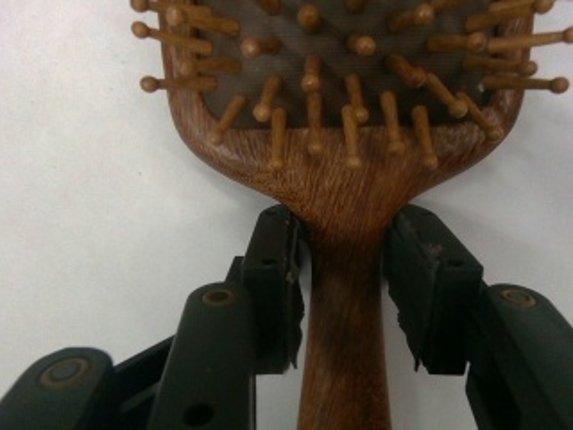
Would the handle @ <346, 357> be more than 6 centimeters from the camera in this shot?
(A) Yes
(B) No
(A) Yes
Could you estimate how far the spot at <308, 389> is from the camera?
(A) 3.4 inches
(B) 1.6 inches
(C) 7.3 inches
(A) 3.4 inches
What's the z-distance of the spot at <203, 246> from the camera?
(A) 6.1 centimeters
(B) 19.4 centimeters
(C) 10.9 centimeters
(C) 10.9 centimeters
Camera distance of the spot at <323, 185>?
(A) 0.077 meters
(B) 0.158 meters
(A) 0.077 meters
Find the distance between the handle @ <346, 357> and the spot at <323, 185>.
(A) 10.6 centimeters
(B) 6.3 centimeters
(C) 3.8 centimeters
(C) 3.8 centimeters
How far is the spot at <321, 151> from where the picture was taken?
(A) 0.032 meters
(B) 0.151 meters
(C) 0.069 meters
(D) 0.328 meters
(C) 0.069 meters
